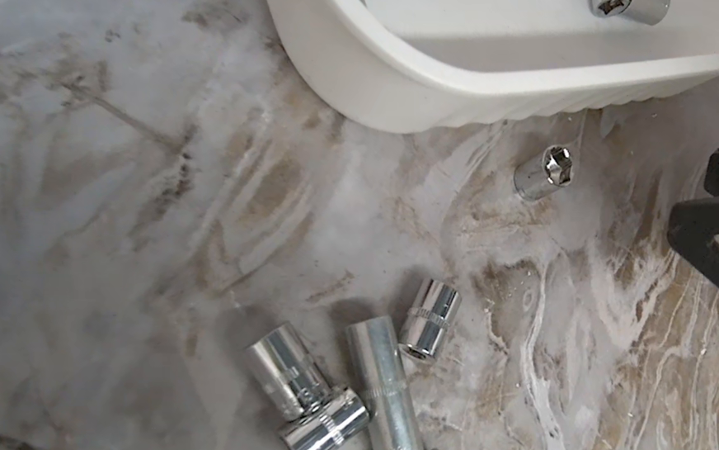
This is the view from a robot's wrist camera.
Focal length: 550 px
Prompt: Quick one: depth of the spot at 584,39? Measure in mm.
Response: About 261 mm from the camera.

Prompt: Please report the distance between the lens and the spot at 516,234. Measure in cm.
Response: It's roughly 22.8 cm from the lens.

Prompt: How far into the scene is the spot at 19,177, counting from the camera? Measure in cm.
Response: It's roughly 18.0 cm from the lens.

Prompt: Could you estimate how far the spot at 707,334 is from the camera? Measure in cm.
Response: That's 25.4 cm.

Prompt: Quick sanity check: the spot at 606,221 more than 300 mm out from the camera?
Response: no

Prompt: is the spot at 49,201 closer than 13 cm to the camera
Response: no

